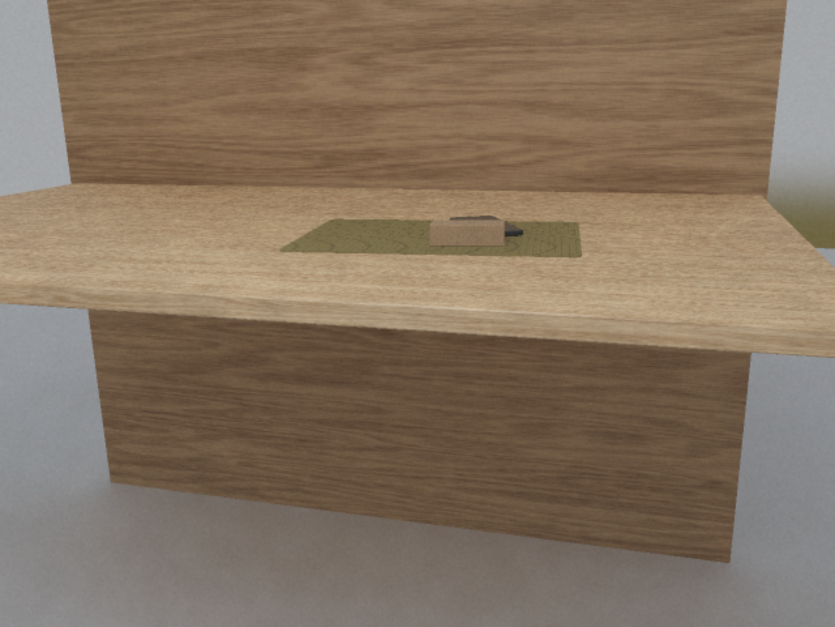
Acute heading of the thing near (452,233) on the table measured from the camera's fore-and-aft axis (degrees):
83
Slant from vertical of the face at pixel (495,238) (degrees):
1
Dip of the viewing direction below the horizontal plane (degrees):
16
